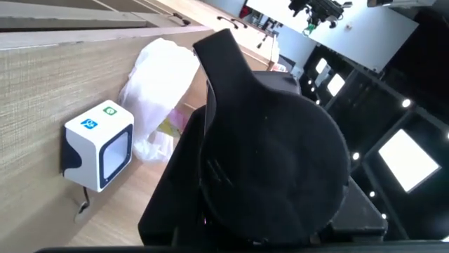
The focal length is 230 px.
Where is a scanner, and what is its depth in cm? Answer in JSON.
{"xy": [98, 147], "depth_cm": 32.4}
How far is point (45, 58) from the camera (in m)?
0.24
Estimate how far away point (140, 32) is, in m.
0.41
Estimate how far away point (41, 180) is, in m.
0.34
